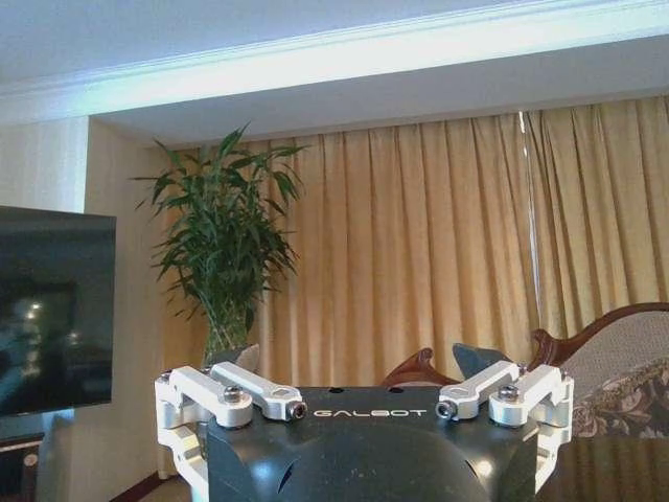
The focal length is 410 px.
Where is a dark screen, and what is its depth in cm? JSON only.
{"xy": [52, 309], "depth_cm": 191.7}
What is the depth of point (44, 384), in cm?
185.9
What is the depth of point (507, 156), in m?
2.645
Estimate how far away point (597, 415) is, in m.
1.653
